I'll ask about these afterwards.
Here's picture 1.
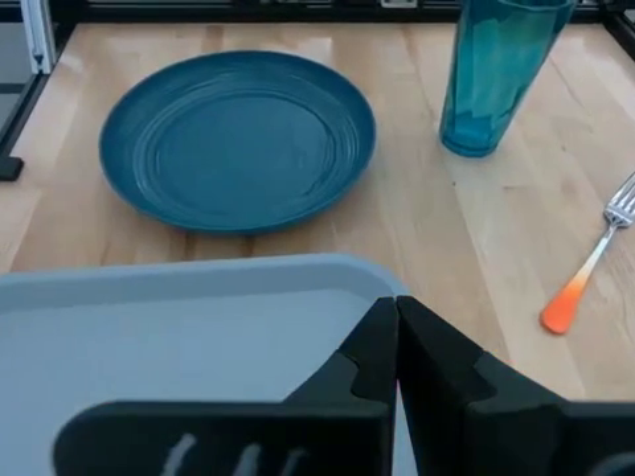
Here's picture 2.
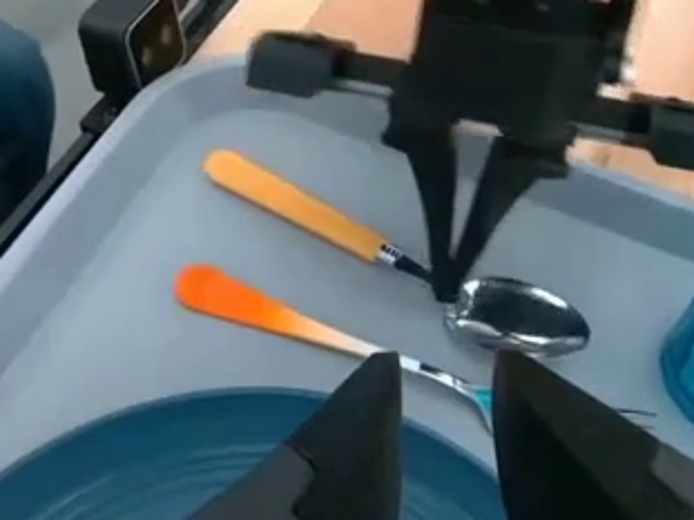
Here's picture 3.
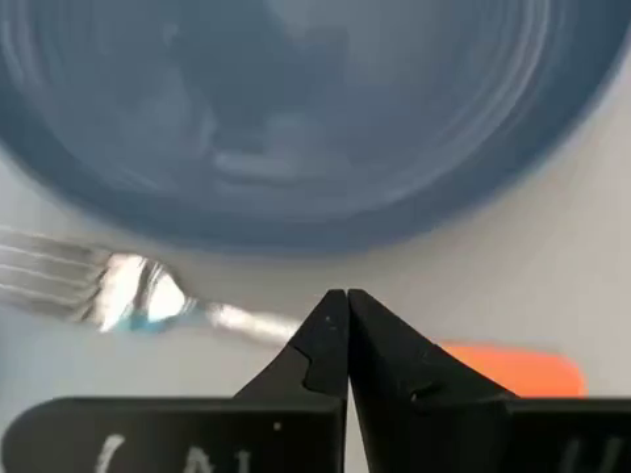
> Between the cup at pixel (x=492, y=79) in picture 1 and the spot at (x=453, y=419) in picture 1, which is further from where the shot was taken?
the cup at pixel (x=492, y=79) in picture 1
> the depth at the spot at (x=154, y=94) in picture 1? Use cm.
43.4 centimetres
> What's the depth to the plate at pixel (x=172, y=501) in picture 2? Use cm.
25.9 centimetres
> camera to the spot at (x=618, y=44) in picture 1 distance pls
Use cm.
54.1 centimetres
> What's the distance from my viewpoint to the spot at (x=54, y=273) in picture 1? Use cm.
31.9 centimetres
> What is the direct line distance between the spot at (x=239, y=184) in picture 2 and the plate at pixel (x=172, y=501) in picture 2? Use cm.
14.9 centimetres
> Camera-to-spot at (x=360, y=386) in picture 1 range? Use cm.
6.2 centimetres
